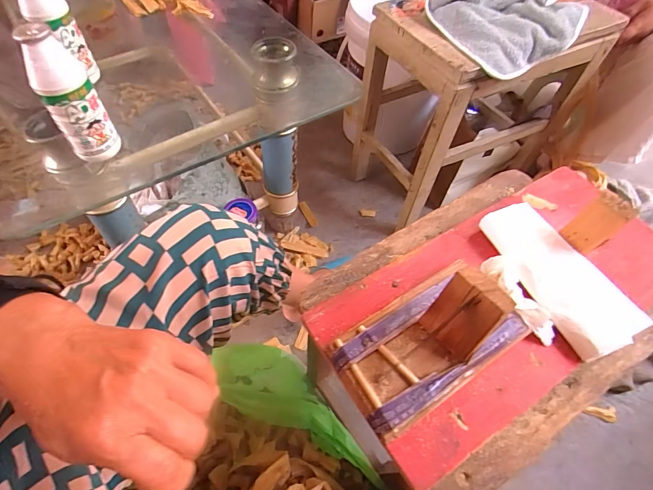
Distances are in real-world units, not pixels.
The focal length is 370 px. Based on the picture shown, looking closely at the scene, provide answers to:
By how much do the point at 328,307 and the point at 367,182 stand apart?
72.3 cm

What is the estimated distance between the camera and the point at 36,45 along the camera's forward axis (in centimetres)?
31.4

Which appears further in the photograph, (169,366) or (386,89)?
(386,89)

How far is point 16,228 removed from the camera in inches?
13.99

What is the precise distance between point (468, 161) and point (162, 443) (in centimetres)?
88.1

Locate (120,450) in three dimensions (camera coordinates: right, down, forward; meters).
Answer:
(-0.112, 0.111, 0.186)

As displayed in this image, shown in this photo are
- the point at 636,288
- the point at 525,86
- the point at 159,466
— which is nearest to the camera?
the point at 159,466

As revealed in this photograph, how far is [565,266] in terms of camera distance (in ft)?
1.212

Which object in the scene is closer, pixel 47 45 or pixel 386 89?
pixel 47 45

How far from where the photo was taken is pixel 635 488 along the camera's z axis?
0.666 metres

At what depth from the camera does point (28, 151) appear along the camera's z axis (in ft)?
3.132

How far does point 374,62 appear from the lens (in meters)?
0.749

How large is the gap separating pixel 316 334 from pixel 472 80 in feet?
1.598

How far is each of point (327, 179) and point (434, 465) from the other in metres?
0.826

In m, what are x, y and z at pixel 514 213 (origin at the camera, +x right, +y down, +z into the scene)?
(0.190, -0.032, 0.392)

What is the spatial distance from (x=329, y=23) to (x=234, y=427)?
1.159 metres

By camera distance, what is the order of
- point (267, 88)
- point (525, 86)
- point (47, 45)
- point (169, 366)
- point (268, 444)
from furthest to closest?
point (525, 86)
point (267, 88)
point (268, 444)
point (47, 45)
point (169, 366)

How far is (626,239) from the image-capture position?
1.367ft

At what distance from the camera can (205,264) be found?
14.60 inches

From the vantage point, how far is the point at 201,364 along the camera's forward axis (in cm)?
24.4

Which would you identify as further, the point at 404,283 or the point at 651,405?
the point at 651,405

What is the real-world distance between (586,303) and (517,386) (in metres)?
0.104

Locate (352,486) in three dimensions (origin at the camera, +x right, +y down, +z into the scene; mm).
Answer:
(36, 351, 522)
